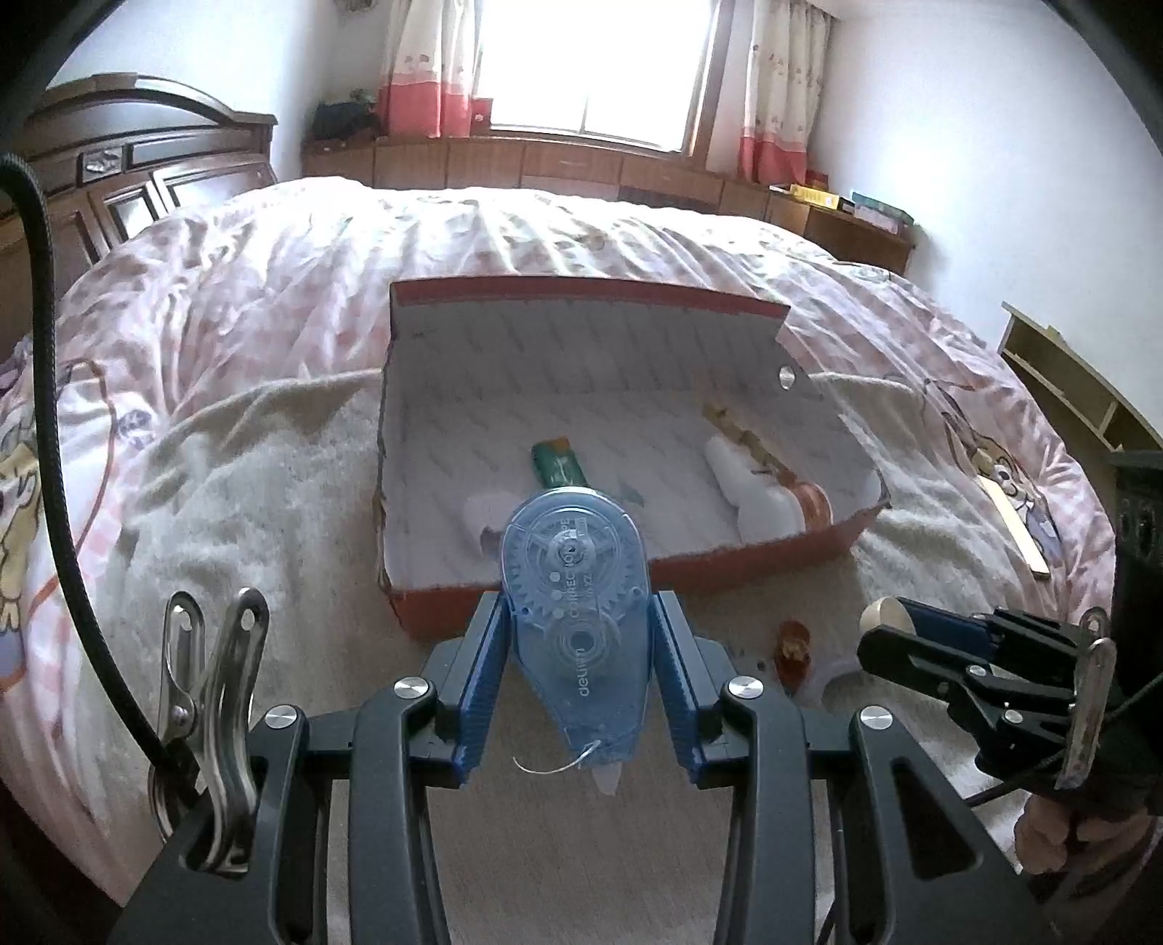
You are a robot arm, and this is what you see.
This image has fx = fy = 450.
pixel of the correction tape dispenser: column 578, row 618
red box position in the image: column 764, row 564
